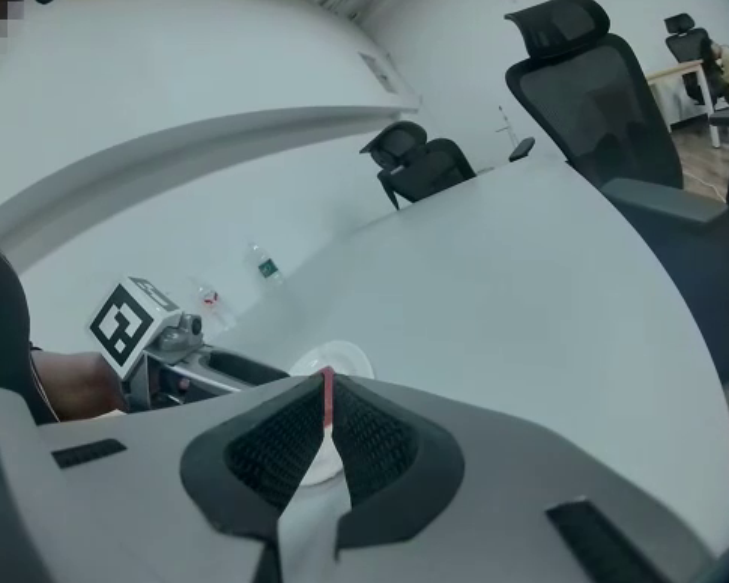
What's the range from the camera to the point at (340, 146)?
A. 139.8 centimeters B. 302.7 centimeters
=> A
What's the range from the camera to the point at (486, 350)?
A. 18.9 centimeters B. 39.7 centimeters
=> A
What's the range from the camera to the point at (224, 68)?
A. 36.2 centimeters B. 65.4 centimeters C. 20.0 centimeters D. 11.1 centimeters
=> B
